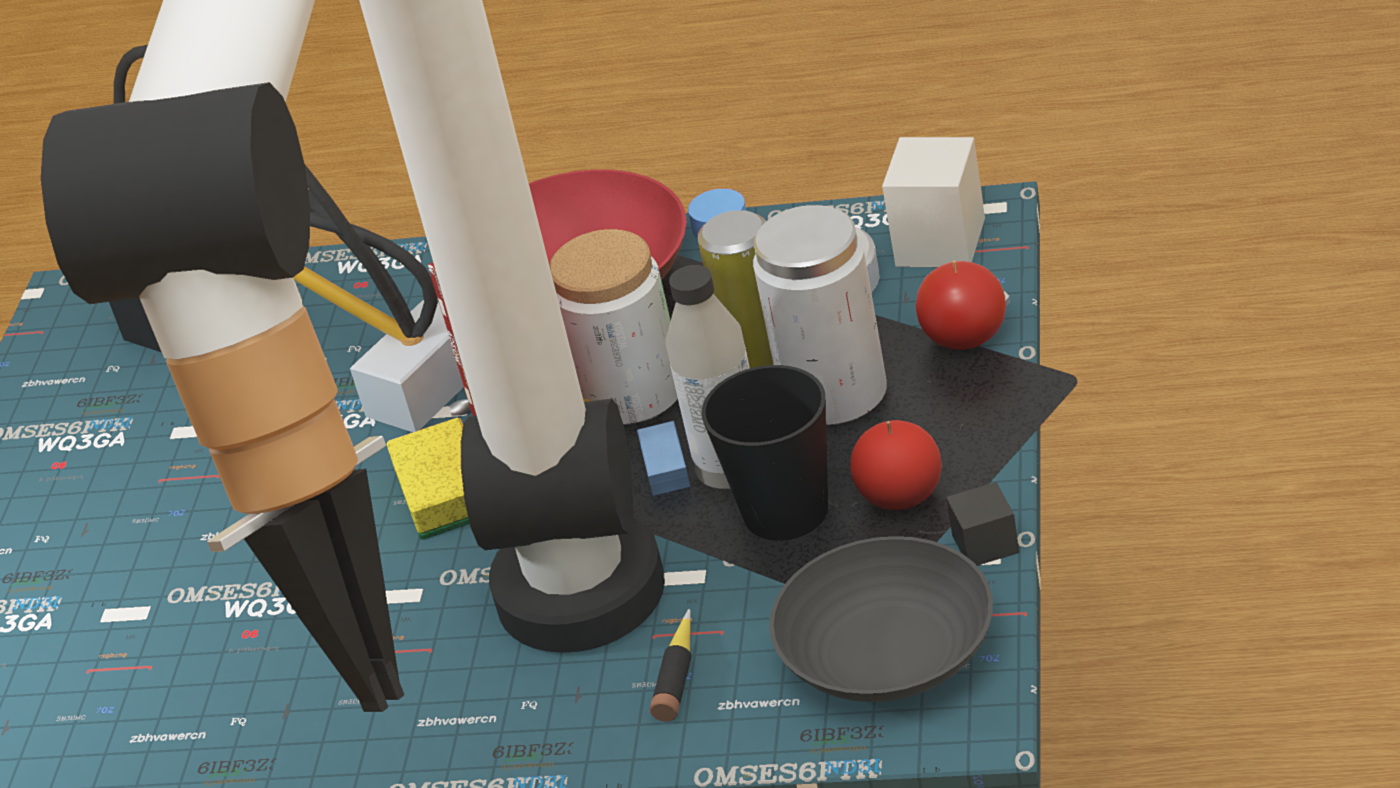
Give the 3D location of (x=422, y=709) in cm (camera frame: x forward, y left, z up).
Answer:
(187.5, 19.1, -21.7)

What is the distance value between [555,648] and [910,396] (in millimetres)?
349

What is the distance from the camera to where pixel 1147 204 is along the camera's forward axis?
331.4 cm

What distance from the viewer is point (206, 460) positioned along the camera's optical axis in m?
2.139

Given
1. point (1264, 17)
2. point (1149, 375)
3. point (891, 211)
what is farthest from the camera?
point (1264, 17)

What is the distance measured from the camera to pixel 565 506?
5.988 feet

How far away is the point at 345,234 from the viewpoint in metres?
2.043

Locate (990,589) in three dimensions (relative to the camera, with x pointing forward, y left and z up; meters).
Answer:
(1.813, -0.193, -0.130)

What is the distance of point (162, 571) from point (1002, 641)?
2.112 ft

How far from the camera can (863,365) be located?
78.97 inches

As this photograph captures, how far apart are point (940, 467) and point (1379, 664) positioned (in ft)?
2.963

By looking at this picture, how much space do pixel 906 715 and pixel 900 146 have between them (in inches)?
21.83

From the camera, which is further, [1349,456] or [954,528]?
[1349,456]

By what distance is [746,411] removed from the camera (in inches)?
76.89

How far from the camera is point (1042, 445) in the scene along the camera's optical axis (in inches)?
118.15

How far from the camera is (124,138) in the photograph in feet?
4.114

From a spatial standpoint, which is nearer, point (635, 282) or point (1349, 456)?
point (635, 282)

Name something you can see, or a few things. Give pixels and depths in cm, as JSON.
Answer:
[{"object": "marker", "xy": [672, 674], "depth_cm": 183.2}, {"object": "bowl", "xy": [881, 618], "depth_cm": 185.9}]
